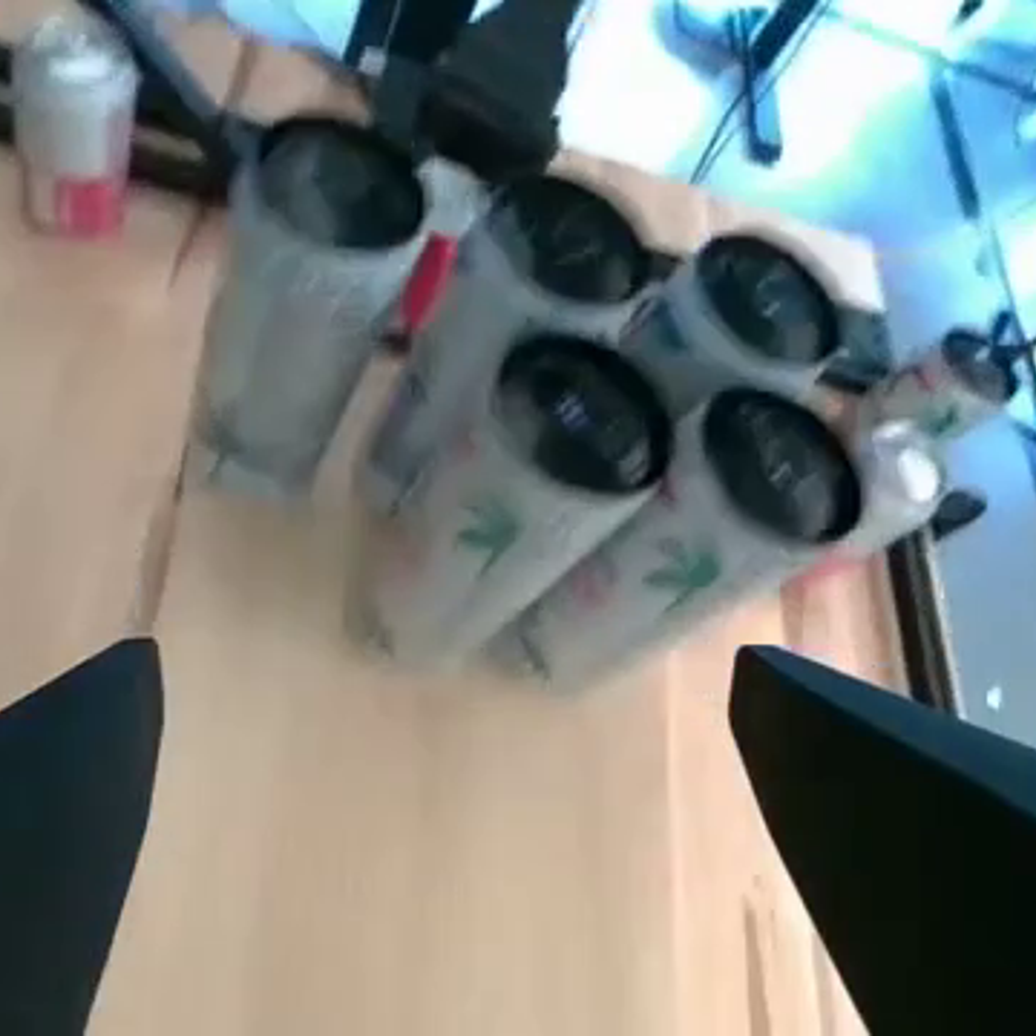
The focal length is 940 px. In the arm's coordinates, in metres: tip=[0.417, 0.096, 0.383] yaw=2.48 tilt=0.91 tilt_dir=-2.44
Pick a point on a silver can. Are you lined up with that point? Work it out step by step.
Silver can: pixel (752, 507)
Going straight down, the gripper lands at: (228, 921)
Error right in the picture ≈ 0.119 m
Error up in the picture ≈ 0.091 m
Picture right, in the arm's axes = (cos(yaw), sin(yaw)) = (cos(2.48), sin(2.48)) = (-0.789, 0.614)
Picture up, in the arm's axes = (-sin(yaw), cos(yaw)) = (-0.614, -0.789)
Move = error right × picture right + error up × picture up = 0.119 × (-0.789, 0.614) + 0.091 × (-0.614, -0.789) = (-0.150, 0.001) m
Goal = tip + move = (0.417, 0.096) + (-0.150, 0.001) = (0.267, 0.097) m
Distance to move = √((-0.150)² + 0.001²) = 0.150 m
Lined up (within 0.02 m)? 0.150 ≥ 0.02, so no
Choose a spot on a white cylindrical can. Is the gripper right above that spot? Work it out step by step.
White cylindrical can: pixel (553, 271)
Going straight down, the gripper lands at: (228, 921)
Error right in the picture ≈ 0.063 m
Error up in the picture ≈ 0.161 m
Picture right, in the arm's axes = (cos(yaw), sin(yaw)) = (cos(2.48), sin(2.48)) = (-0.789, 0.614)
Picture up, in the arm's axes = (-sin(yaw), cos(yaw)) = (-0.614, -0.789)
Move = error right × picture right + error up × picture up = 0.063 × (-0.789, 0.614) + 0.161 × (-0.614, -0.789) = (-0.149, -0.088) m
Goal = tip + move = (0.417, 0.096) + (-0.149, -0.088) = (0.268, 0.008) m
Distance to move = √((-0.149)² + (-0.088)²) = 0.173 m
Lined up (within 0.02 m)? 0.173 ≥ 0.02, so no
